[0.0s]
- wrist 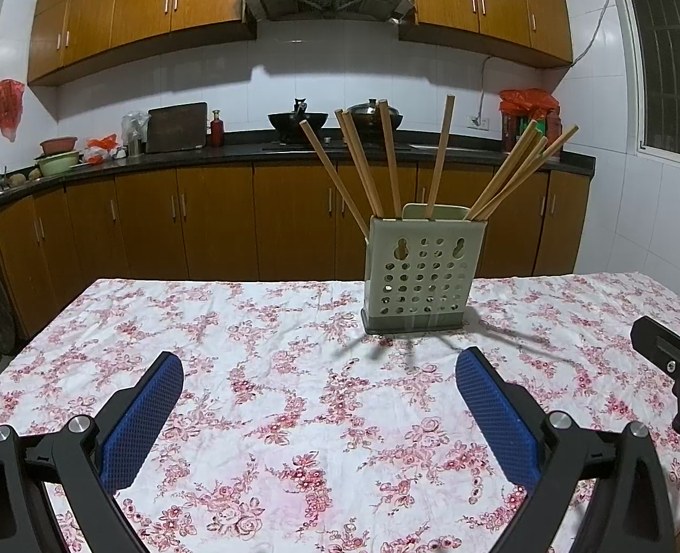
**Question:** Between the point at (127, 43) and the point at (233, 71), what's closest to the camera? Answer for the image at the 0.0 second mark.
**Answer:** point at (127, 43)

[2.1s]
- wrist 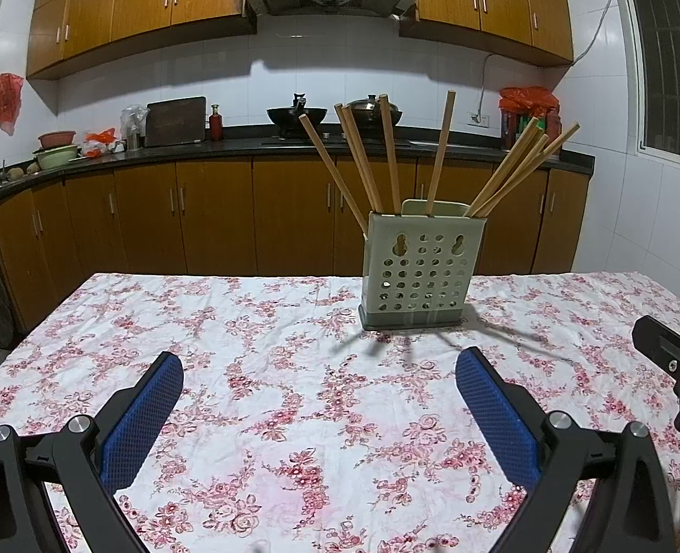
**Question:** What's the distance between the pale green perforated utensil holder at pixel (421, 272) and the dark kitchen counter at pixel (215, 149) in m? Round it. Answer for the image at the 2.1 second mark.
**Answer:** 1.4

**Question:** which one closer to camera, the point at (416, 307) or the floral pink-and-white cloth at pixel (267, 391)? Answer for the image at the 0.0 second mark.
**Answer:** floral pink-and-white cloth at pixel (267, 391)

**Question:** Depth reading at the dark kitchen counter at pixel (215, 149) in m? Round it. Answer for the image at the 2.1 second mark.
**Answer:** 1.4

